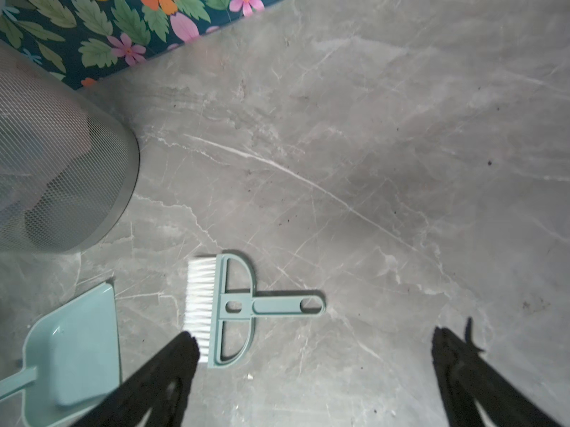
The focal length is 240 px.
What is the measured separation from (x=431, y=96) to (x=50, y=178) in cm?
44.0

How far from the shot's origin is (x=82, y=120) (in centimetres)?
33.4

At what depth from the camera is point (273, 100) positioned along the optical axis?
0.324m

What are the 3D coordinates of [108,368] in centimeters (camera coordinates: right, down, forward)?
(-20.8, 17.3, 31.6)

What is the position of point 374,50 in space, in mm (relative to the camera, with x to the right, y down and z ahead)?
(113, -191, 284)

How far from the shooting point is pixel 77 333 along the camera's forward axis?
347 millimetres

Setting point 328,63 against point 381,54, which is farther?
point 328,63

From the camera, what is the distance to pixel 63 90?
322mm

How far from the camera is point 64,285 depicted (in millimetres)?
383

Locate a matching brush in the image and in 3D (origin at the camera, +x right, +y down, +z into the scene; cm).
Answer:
(233, 308), at (-5.4, 9.7, 27.3)

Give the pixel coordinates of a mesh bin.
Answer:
(25, 166)

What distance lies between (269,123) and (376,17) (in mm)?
190

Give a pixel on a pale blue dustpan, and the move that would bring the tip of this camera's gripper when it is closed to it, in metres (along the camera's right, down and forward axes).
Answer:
[74,351], offset (-0.276, 0.117, 0.247)

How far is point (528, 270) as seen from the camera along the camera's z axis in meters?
0.179

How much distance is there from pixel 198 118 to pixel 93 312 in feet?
0.927

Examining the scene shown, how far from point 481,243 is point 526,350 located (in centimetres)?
8.1

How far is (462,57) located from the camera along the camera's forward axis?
24.0 cm

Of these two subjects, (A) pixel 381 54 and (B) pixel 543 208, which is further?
(A) pixel 381 54

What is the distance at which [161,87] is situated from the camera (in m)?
0.419

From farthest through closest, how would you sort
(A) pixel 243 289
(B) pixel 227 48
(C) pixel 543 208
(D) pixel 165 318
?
(B) pixel 227 48
(D) pixel 165 318
(A) pixel 243 289
(C) pixel 543 208
